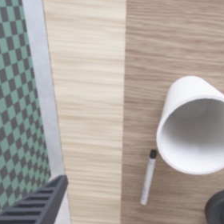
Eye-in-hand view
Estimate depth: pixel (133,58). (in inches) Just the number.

11.9

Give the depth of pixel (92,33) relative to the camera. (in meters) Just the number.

0.300

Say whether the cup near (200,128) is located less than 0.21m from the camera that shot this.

no

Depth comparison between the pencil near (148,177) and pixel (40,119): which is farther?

pixel (40,119)

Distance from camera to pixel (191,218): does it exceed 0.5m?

no

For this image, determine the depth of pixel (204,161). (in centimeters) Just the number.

23.7

